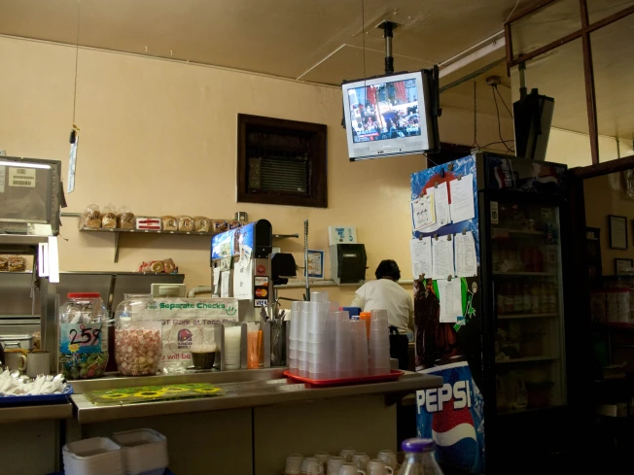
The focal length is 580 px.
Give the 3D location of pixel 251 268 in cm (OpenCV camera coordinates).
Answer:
(-33, 16, 292)

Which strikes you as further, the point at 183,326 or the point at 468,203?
the point at 468,203

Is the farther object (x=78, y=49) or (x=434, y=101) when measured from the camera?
(x=78, y=49)

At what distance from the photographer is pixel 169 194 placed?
18.5 feet

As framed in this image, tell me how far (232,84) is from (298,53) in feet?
2.57

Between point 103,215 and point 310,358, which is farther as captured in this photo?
point 103,215

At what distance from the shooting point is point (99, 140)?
17.7 ft

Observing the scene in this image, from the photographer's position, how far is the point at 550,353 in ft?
15.0

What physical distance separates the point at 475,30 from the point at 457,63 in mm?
657

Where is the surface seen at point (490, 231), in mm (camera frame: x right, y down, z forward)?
(1248, -42, 4143)

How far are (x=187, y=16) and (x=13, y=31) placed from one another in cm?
158

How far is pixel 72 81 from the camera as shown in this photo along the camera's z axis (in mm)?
5386

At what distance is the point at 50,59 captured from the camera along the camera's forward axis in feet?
17.5

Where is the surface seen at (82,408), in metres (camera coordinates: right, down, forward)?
(-0.72, 0.52, 1.79)

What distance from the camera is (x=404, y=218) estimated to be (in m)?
6.86

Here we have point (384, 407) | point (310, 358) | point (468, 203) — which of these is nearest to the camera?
point (310, 358)

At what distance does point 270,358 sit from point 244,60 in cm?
411

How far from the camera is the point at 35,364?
7.08 feet

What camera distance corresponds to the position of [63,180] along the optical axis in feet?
16.9

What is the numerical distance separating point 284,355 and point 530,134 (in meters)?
3.29

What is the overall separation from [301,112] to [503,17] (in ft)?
7.57

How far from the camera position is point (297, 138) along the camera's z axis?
21.2 feet

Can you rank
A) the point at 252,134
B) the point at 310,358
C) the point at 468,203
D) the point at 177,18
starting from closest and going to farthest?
the point at 310,358 → the point at 468,203 → the point at 177,18 → the point at 252,134
